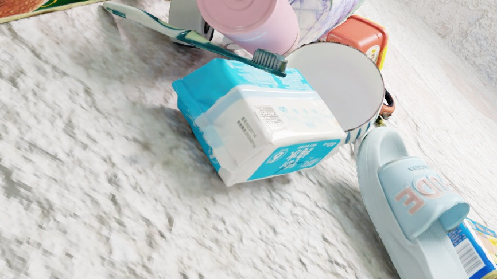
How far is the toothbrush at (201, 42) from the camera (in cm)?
42.0
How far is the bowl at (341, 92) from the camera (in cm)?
55.9
